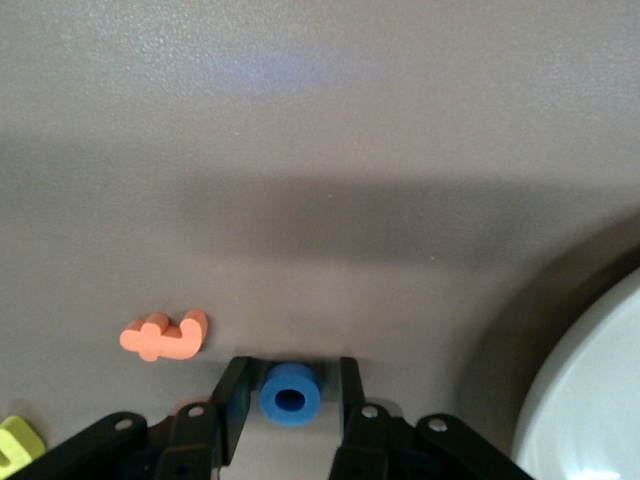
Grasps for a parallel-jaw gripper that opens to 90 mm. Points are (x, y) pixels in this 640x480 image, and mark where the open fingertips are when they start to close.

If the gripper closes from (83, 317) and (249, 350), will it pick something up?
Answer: Yes

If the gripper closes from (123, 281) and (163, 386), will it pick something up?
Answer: Yes

